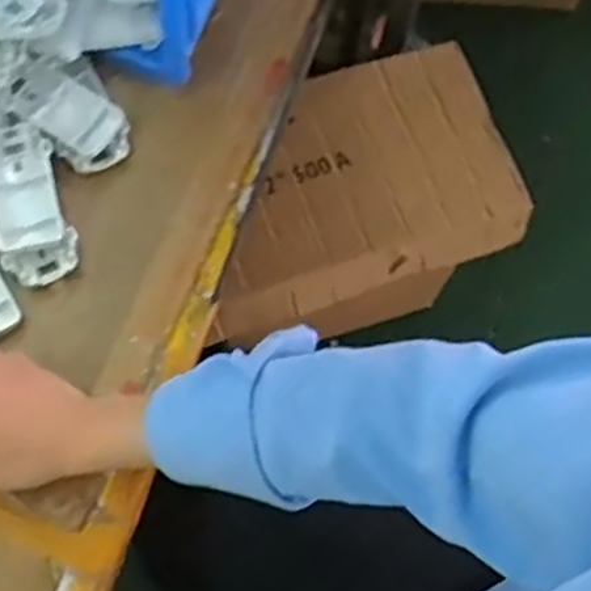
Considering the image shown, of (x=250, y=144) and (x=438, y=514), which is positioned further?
(x=250, y=144)

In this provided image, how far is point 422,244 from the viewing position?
111.3 cm

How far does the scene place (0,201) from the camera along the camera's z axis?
0.595 meters

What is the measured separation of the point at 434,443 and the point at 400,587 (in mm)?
188

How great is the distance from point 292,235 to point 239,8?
17.84 inches

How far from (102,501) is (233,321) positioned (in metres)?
0.537

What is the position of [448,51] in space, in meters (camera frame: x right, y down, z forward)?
(0.196, -0.313, 1.193)

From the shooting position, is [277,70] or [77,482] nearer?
[77,482]

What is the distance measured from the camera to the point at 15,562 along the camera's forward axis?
53.2 cm

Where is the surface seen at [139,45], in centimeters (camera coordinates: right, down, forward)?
(-10.9, -17.3, 62.7)

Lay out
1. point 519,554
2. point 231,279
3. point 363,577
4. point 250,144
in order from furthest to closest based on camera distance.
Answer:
point 231,279 > point 250,144 > point 363,577 > point 519,554

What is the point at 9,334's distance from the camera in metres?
0.581

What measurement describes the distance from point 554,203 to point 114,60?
122.5cm

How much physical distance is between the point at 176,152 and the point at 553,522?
1.250 ft

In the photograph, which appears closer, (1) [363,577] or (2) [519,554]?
(2) [519,554]

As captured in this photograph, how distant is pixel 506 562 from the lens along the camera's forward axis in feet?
1.370

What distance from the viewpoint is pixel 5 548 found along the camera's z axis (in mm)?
534

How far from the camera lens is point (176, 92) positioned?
2.083ft

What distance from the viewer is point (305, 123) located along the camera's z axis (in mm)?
1148

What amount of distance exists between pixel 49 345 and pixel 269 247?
535mm

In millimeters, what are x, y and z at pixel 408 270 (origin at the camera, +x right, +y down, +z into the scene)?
(137, -29, 1105)

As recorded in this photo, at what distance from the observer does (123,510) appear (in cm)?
56.0

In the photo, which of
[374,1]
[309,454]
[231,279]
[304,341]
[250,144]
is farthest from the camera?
[374,1]
